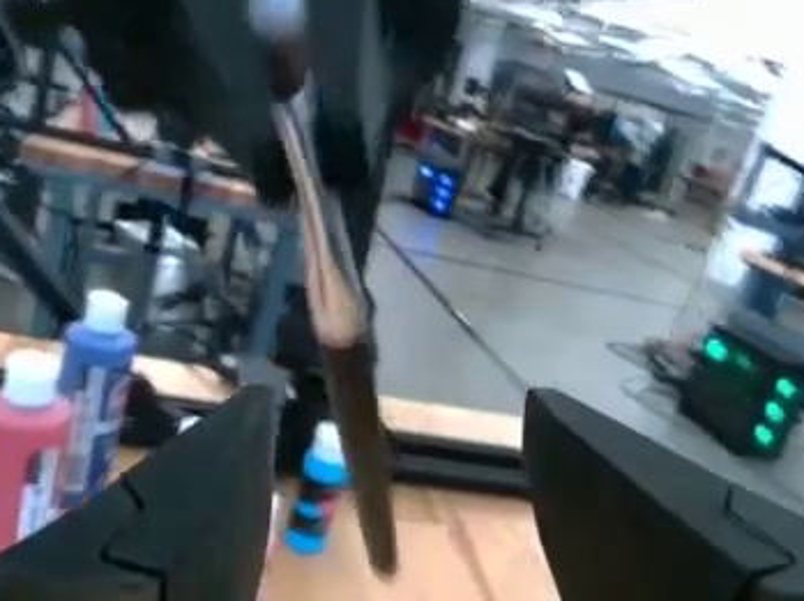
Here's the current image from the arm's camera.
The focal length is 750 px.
State the distance between the gripper fingertips and the pink bottle. Roughly is fine.
351 millimeters
